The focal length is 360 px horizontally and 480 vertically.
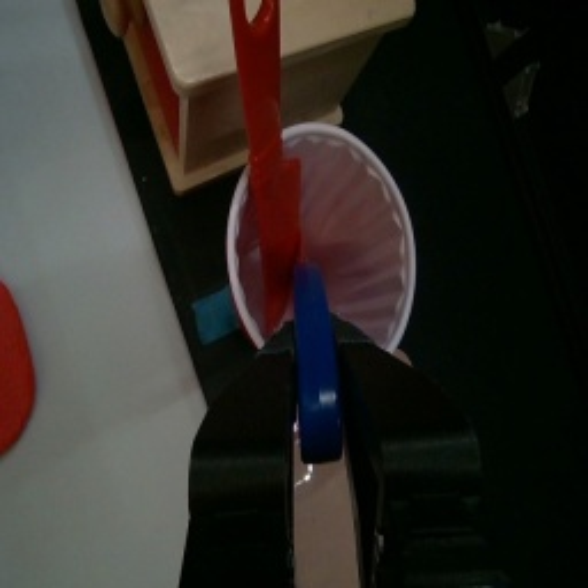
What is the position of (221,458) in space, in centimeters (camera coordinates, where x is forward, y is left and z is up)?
(7.3, 1.5, -2.5)

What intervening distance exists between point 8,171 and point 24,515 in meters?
0.15

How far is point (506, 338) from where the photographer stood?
34.5 cm

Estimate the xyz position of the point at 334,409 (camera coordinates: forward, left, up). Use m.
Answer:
(0.099, -0.011, -0.024)

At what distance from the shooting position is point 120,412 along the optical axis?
0.23m

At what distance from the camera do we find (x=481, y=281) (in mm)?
345

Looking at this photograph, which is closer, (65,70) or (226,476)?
(226,476)

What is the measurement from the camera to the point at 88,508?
213 mm

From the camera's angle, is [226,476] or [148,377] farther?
[148,377]

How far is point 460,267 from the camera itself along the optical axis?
339 millimetres

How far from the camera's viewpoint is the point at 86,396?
0.727 ft

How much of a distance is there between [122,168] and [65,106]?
1.84 inches

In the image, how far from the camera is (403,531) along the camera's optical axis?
0.07 m

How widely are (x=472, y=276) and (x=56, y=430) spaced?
0.34 meters

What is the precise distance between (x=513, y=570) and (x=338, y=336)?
31.4cm

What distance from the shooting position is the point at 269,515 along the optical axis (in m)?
0.07

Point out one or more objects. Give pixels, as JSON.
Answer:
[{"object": "red cup", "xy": [357, 219]}, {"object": "pizza cutter", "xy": [306, 322]}]
